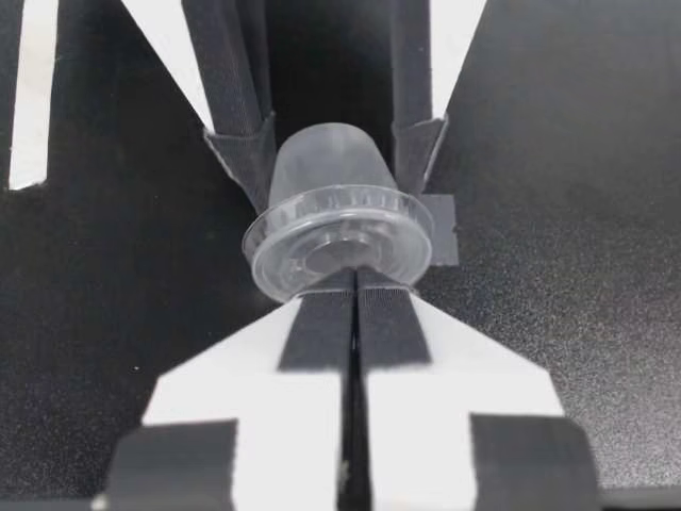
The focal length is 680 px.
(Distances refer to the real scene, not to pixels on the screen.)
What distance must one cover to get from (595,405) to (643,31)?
11.7 centimetres

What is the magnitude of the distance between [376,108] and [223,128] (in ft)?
0.205

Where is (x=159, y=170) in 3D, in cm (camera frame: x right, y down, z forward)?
(-5.3, -2.1, 17.8)

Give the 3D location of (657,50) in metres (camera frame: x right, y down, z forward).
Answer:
(0.092, -0.063, 0.210)

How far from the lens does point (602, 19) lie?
0.210 meters

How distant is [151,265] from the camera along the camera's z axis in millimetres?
172

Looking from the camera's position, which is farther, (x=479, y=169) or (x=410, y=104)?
(x=479, y=169)

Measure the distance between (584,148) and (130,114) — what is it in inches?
5.05

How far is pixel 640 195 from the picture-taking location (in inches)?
7.76

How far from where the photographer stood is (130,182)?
0.580 ft

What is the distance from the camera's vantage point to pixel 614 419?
18.0 centimetres

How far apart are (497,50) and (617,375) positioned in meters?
0.100

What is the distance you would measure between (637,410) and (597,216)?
0.179 ft

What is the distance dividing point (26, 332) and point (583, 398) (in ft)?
0.468

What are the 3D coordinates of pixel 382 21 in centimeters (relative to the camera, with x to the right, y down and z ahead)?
(0.6, -6.7, 19.8)

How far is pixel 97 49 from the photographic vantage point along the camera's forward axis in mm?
184

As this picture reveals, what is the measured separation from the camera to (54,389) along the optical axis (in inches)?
6.38

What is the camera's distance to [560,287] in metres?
0.187

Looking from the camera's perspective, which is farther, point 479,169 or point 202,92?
point 479,169

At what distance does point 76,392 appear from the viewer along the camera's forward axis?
0.533 ft
